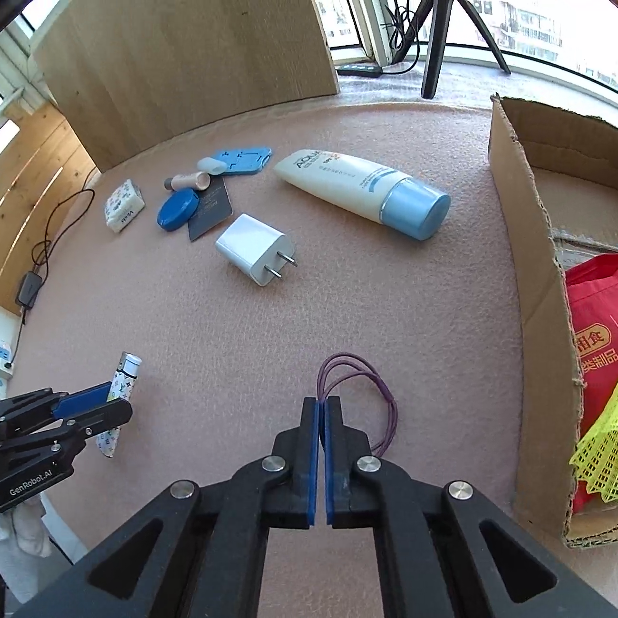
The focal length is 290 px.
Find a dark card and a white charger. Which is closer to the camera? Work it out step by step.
Dark card: at (213, 214), depth: about 24.1 cm
White charger: at (255, 250), depth: about 18.2 cm
Compare the depths: 18.2 < 24.1
Closer: white charger
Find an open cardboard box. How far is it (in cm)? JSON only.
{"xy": [538, 266], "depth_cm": 10.7}
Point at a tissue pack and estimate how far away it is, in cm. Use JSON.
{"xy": [125, 212], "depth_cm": 28.4}
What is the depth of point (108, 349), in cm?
23.2
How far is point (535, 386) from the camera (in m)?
0.11
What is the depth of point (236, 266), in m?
0.21
